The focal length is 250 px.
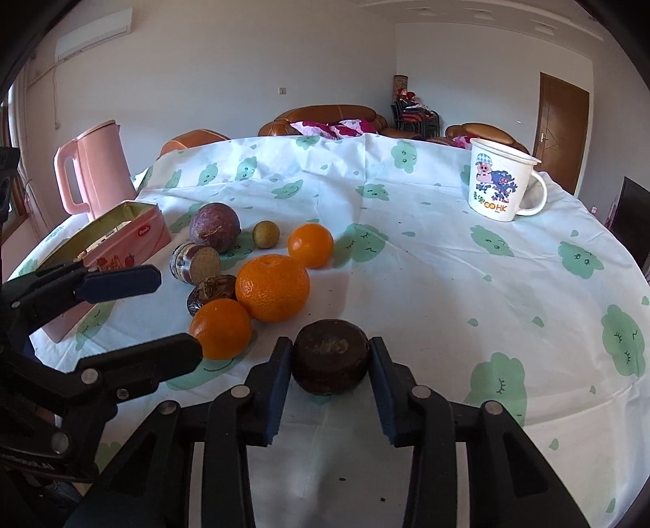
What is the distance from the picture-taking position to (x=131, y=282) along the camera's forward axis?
0.118 meters

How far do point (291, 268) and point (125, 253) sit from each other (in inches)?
7.84

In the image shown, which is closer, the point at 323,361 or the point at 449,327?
the point at 323,361

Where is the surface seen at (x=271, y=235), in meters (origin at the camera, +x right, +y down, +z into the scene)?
(-0.050, -0.039, 0.215)

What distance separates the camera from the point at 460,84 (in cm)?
263.2

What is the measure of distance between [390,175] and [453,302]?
10.72 inches

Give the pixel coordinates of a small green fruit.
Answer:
[266,234]

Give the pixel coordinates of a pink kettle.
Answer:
[95,171]

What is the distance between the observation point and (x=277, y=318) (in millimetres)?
143

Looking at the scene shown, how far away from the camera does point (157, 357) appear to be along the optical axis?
7.3 centimetres

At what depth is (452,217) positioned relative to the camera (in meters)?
0.267

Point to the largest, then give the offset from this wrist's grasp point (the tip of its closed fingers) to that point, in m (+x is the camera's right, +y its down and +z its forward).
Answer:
(272,286), offset (-0.032, -0.033, 0.009)

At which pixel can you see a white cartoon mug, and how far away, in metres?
(501,178), 0.230 metres

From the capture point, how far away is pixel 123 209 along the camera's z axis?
279 mm

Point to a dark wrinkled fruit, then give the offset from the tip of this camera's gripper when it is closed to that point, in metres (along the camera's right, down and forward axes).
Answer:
(211, 293), offset (-0.076, -0.028, 0.019)

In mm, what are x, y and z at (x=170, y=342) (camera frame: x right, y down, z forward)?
(-58, 23, 77)

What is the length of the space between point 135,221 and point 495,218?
1.409ft

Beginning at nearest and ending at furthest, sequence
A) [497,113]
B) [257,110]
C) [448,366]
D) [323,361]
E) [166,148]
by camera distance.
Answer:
[323,361]
[448,366]
[166,148]
[257,110]
[497,113]

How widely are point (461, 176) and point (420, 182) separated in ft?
0.232

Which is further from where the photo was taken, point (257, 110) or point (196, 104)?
point (257, 110)

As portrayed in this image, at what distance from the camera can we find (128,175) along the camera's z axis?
1.280 feet

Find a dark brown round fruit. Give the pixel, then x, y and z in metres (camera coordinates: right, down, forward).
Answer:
[331, 358], at (0.002, 0.033, 0.103)

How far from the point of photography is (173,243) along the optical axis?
9.62 inches
